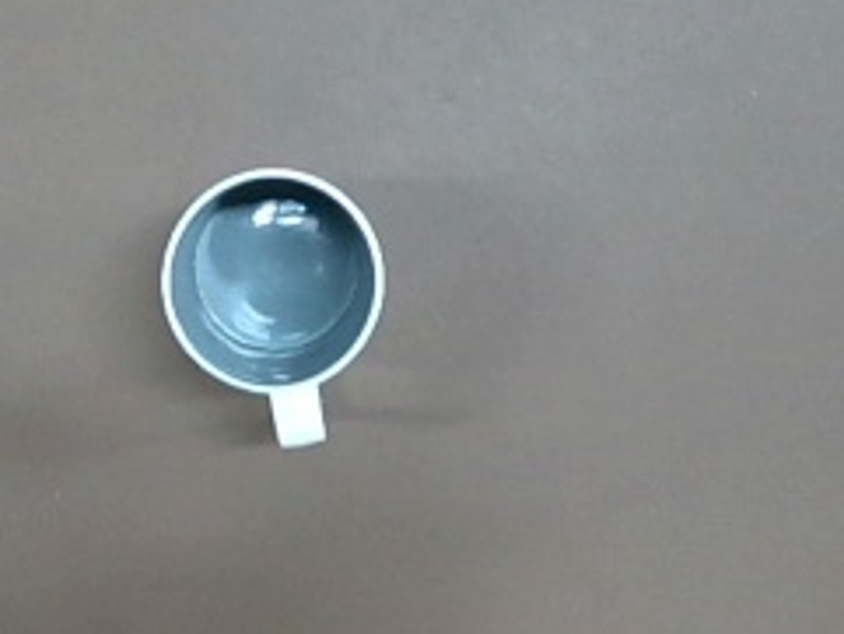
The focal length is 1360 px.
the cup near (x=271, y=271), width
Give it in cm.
9.3 centimeters
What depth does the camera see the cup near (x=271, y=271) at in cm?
58.6 centimeters
